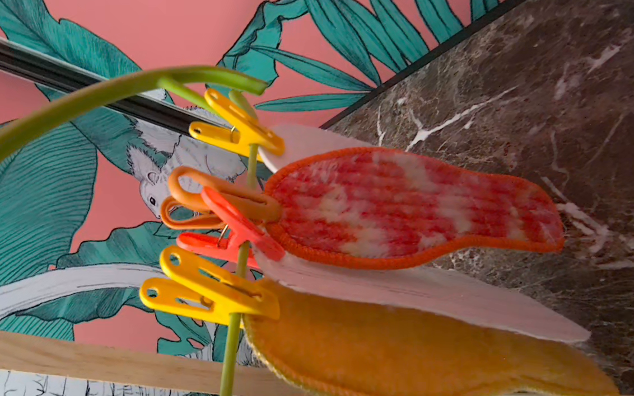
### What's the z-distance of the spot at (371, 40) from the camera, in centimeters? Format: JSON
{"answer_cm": 53.2}

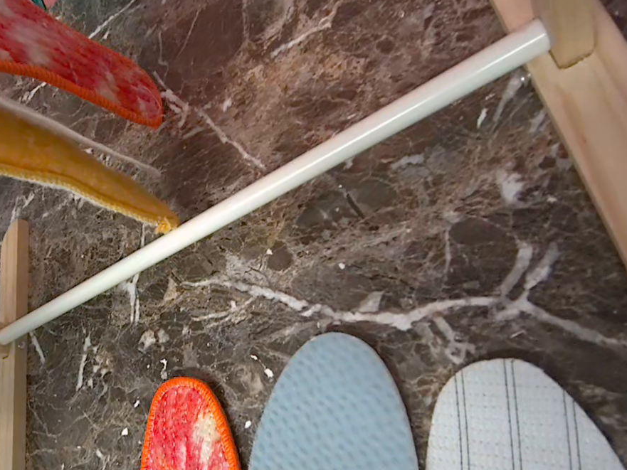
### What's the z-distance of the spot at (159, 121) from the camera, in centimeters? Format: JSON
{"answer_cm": 35.3}

